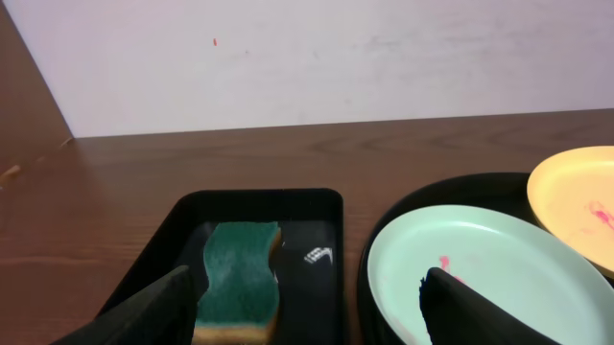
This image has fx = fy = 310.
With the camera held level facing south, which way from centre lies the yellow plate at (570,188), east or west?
West
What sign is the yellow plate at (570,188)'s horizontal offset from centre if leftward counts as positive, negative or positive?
Negative
